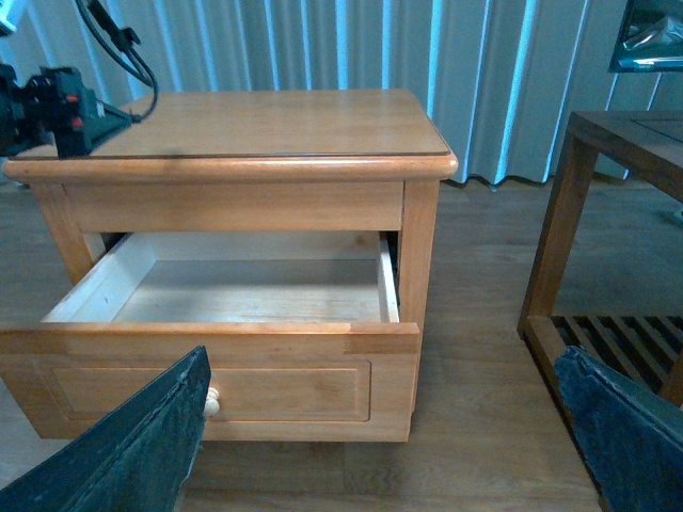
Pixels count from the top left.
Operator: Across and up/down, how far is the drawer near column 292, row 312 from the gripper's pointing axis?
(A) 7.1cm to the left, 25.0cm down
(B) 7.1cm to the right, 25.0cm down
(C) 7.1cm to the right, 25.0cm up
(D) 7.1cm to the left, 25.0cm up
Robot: (A)
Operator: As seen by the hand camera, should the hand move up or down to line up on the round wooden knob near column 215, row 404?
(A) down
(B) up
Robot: (A)
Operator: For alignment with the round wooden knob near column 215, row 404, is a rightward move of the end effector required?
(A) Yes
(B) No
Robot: (B)
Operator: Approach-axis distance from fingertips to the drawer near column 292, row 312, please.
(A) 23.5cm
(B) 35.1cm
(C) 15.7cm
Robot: (B)
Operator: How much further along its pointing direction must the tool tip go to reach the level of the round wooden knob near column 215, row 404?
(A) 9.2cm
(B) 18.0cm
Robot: (B)
